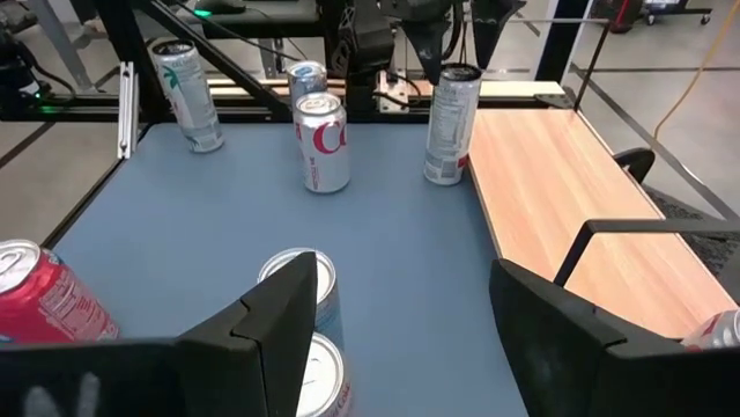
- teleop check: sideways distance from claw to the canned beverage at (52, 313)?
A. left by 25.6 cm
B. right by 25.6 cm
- A. left by 25.6 cm
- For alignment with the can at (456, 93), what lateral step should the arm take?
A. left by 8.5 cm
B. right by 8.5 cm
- B. right by 8.5 cm
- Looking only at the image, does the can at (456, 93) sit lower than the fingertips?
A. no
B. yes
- A. no
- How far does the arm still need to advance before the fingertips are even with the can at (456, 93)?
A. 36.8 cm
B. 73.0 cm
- A. 36.8 cm
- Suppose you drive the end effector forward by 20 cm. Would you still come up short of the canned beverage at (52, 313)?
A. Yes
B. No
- B. No
